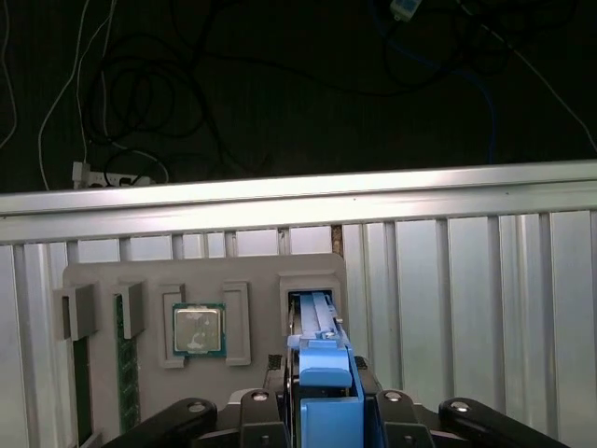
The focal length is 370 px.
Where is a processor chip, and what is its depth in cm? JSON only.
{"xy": [198, 321], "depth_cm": 26.1}
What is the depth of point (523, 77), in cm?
112.0
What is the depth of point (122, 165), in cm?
110.3
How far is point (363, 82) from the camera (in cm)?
110.7
